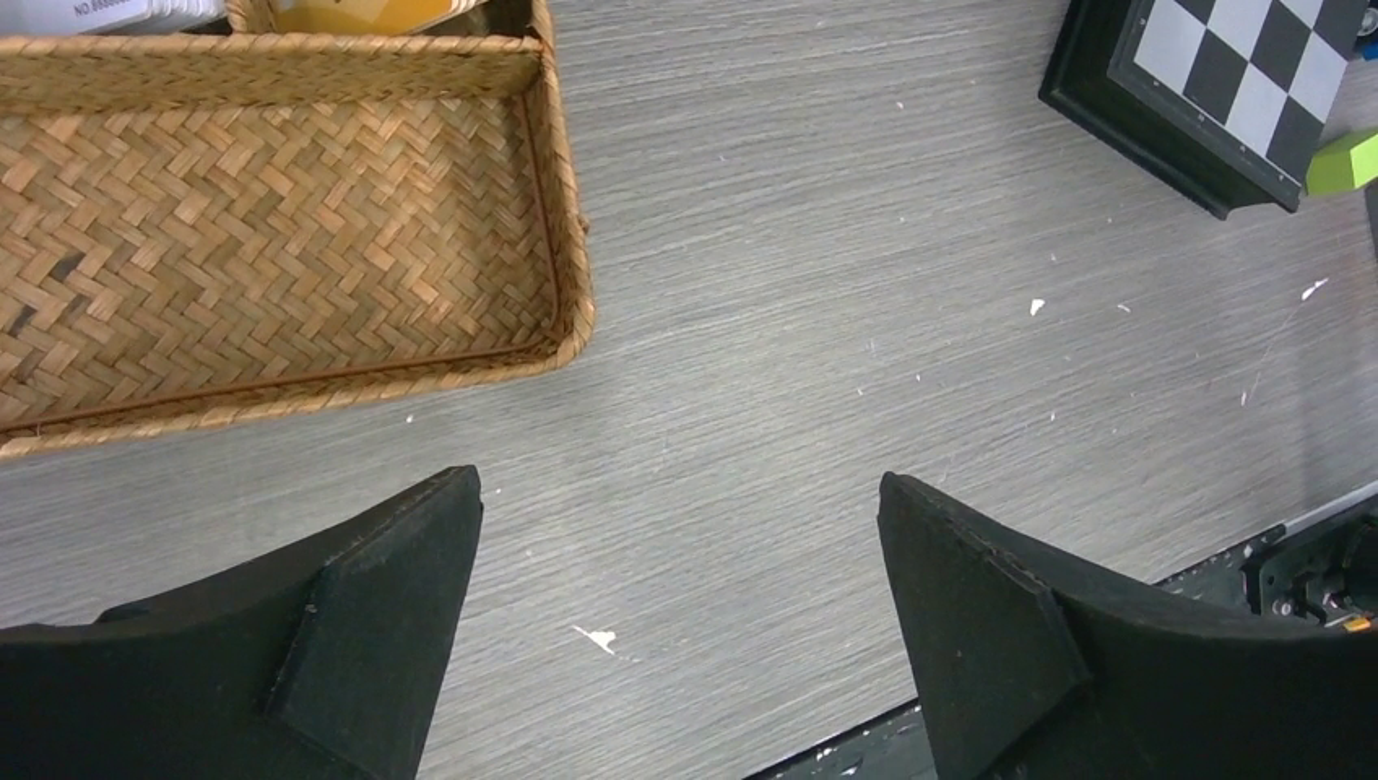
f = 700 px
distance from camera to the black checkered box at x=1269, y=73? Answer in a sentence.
That's 14.2 inches.
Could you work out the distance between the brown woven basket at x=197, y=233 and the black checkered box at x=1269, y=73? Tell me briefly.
Straight line: 19.6 inches.
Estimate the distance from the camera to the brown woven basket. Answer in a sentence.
It's roughly 9.5 inches from the lens.
